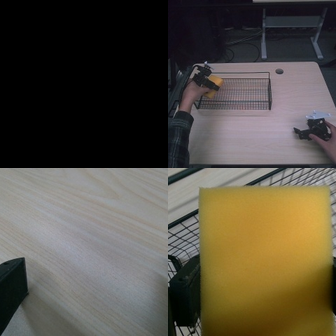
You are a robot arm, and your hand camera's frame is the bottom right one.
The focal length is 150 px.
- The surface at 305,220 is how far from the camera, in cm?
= 7.5
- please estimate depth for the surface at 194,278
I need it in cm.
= 7.0
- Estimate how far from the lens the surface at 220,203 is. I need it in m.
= 0.073
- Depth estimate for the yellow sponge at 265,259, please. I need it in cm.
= 7.4
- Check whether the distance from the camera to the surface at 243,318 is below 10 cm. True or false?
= True.
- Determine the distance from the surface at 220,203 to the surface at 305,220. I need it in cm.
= 4.2
